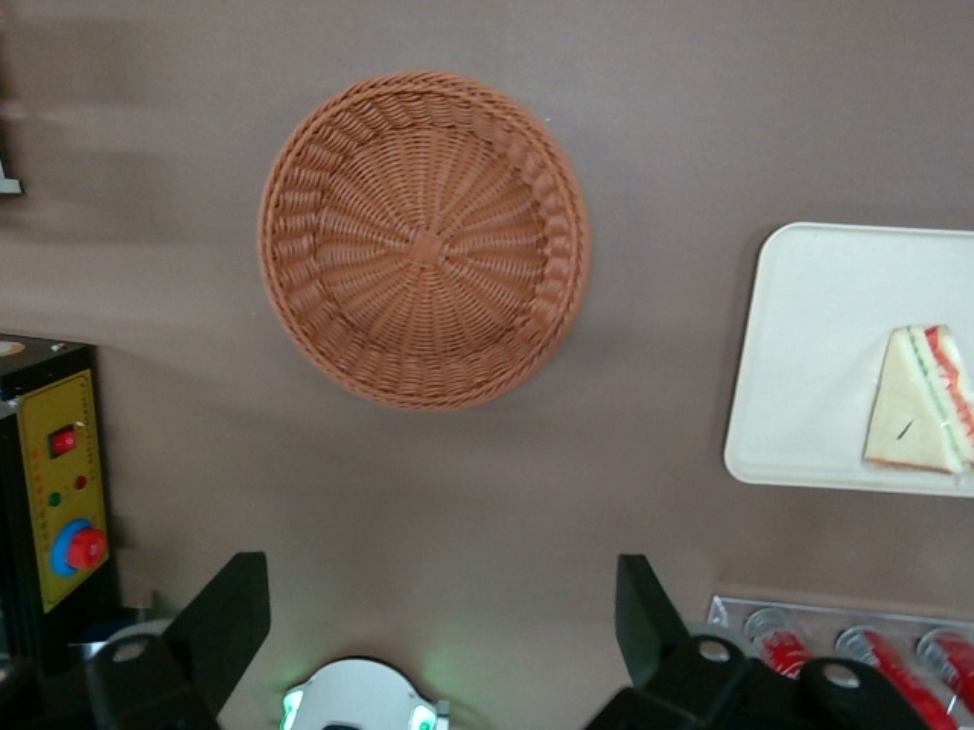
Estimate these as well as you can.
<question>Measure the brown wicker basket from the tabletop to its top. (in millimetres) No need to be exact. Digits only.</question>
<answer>59</answer>
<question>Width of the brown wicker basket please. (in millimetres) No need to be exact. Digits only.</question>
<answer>291</answer>
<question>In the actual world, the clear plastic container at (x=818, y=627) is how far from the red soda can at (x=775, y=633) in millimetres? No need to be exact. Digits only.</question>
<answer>72</answer>
